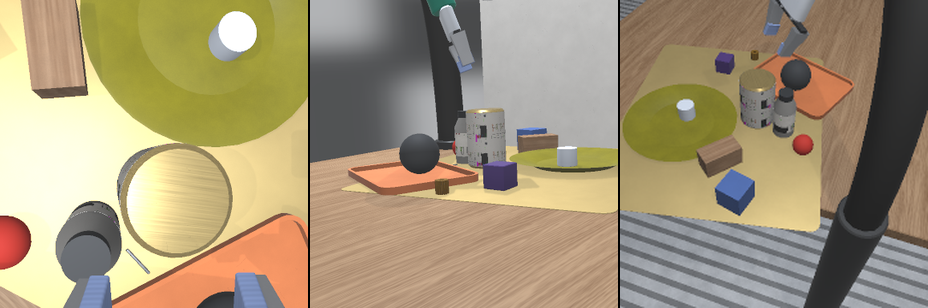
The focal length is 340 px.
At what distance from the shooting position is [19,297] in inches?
12.22

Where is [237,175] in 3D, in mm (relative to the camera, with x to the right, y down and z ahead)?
(83, 21, 336)

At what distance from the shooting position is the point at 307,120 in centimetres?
34.6

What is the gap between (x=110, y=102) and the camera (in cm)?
32.1

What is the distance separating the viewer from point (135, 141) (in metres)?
0.323

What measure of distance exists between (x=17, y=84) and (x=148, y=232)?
0.187 meters

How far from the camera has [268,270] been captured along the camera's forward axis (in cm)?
33.6

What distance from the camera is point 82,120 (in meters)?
0.317

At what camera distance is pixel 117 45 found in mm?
311

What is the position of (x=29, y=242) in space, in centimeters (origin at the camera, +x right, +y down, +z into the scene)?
(-10.1, 7.2, 28.7)

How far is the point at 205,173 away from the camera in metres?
0.219

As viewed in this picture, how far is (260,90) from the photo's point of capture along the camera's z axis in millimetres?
331

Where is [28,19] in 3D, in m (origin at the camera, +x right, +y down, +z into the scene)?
(-0.096, -0.103, 0.270)
